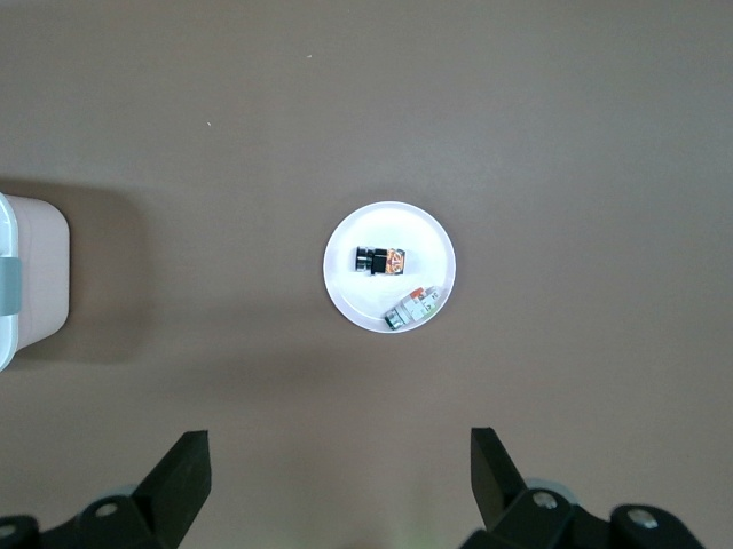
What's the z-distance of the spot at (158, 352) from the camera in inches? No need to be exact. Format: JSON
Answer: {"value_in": 26}
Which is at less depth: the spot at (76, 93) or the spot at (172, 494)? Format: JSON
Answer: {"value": "spot at (172, 494)"}
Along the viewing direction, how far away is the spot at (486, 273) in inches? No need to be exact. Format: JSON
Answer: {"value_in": 25}
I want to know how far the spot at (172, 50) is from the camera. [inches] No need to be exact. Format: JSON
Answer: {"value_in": 24}
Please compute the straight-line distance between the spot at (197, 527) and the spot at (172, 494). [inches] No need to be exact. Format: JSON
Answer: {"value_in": 27}
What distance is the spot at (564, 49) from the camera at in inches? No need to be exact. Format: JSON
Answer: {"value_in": 24}
